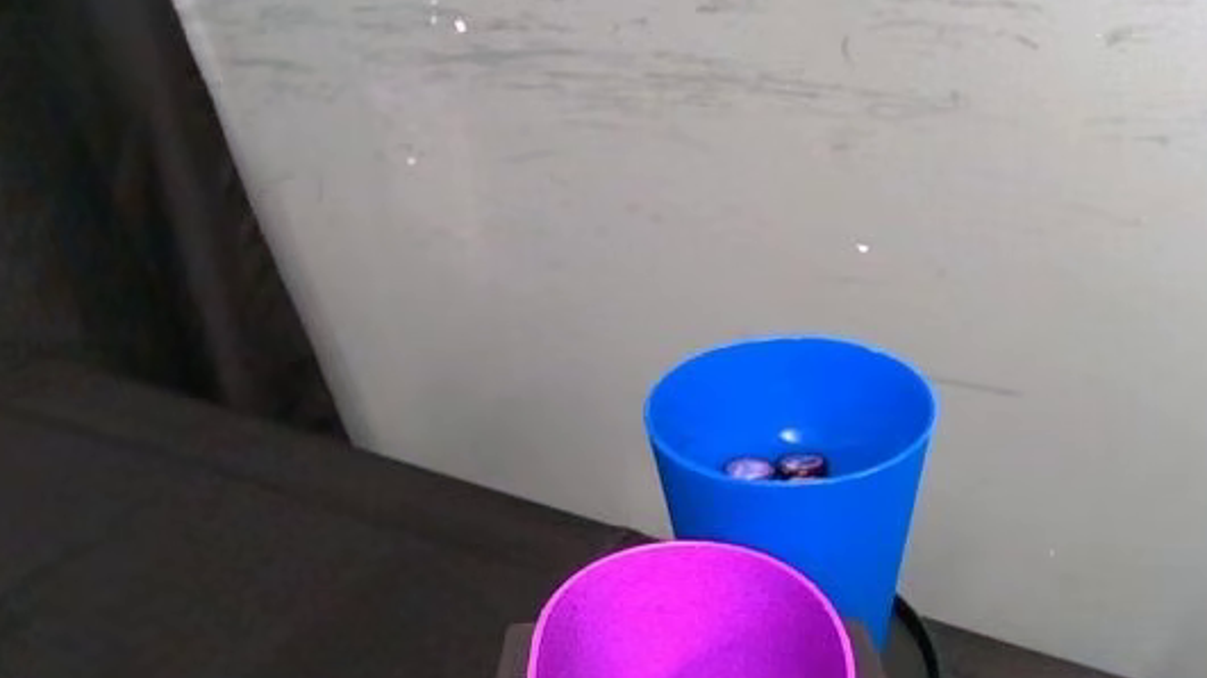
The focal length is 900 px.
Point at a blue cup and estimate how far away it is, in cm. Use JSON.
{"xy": [808, 394], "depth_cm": 22.7}
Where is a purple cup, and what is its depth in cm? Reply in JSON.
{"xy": [692, 670], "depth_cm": 16.5}
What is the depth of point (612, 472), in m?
0.840
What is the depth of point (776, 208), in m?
0.616
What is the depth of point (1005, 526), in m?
0.641
